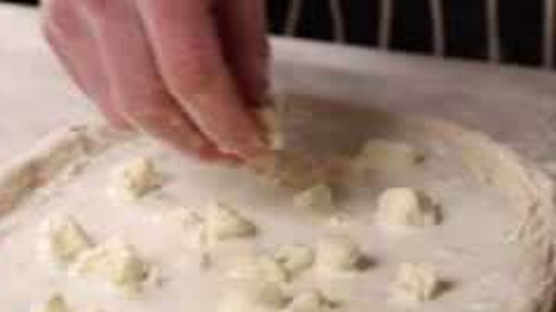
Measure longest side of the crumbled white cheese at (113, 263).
3.2 cm
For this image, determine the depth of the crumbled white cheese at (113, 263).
104.9 cm
